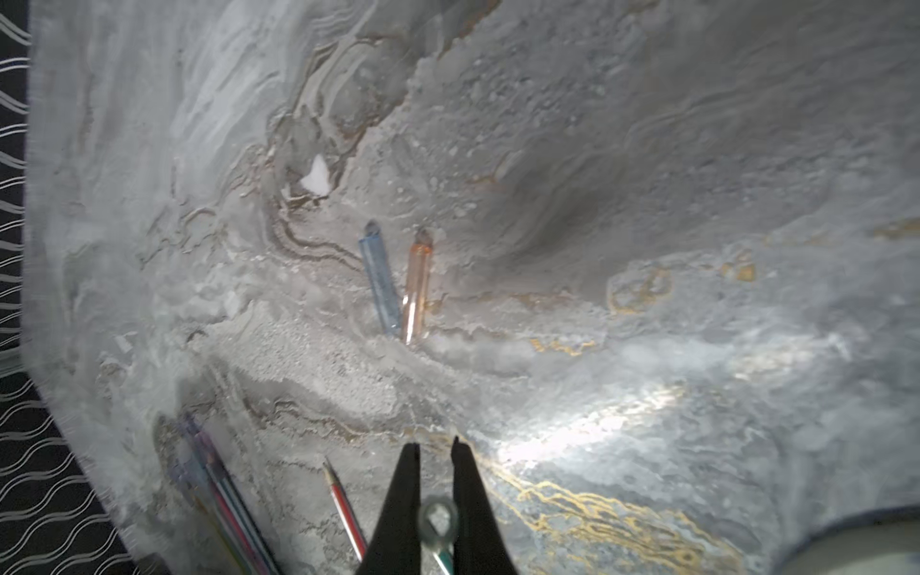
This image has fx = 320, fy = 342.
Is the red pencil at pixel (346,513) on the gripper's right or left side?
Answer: Horizontally, the red pencil at pixel (346,513) is offset from the gripper to the left.
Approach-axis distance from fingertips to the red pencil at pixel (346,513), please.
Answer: Depth-wise, along the approach, the red pencil at pixel (346,513) lies in front of the fingers by 7.5 cm.
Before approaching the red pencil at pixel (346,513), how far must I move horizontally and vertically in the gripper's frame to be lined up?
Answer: The alignment correction needed for the red pencil at pixel (346,513) in the gripper's own frame is 7.2 cm to the left and 15.6 cm down.
